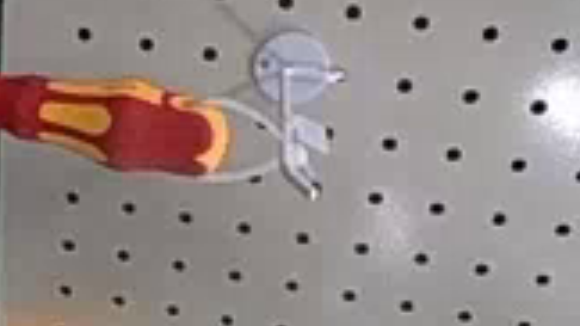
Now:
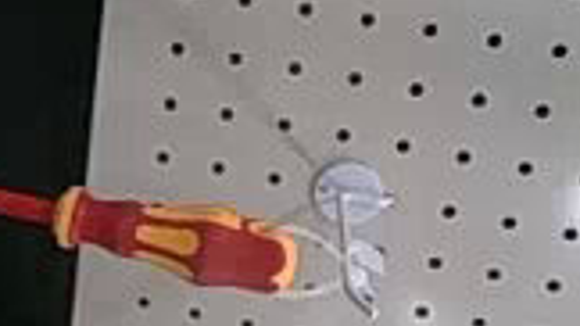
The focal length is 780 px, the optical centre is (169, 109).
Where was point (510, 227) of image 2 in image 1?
[472, 101]
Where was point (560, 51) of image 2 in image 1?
out of view
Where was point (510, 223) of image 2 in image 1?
[472, 97]
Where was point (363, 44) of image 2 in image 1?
out of view
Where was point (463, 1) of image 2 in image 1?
out of view
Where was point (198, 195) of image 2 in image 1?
[126, 76]
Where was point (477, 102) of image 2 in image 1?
out of view
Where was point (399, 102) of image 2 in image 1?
out of view
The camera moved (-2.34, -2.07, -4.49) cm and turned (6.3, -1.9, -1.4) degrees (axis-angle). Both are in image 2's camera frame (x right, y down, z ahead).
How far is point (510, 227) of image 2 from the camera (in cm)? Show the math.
Same point in image 1: (472, 101)
Lens distortion: small
With the camera's turn undone = (472, 101) rotated by (-6.3, 1.9, 1.4) degrees = (503, 195)
Disparity in y = 195 - 227 = -32 px
Pixels from centre = 195 - 109 = 86 px
Depth = (focal length * move down - pixels from centre * move ahead) / disparity = (780 * (-2.07) - 86 * (-4.49)) / (-32) = (-1614.6 - (-386.14)) / (-32) = -1228.46 / (-32) = 38.4 cm
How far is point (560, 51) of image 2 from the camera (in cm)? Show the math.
Same point in image 1: out of view, so can't triangulate
Depth: about 35.3 cm
